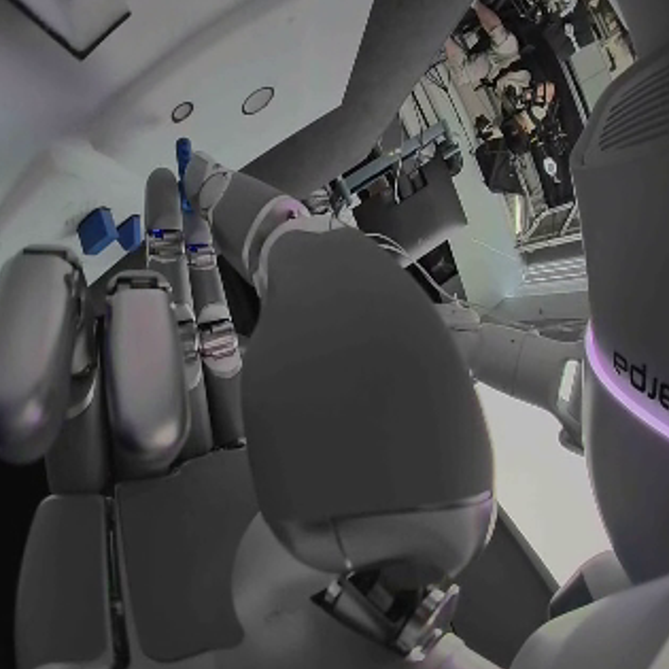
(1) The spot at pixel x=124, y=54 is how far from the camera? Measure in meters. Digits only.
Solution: 0.059
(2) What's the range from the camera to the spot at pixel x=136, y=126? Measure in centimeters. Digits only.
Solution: 9.2
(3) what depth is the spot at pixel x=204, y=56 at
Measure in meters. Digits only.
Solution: 0.083
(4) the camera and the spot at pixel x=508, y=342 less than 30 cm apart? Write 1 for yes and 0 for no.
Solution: 0
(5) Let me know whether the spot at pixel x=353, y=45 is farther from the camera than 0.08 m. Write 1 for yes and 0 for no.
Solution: 1
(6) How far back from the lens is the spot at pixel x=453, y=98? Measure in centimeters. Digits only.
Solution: 245.1
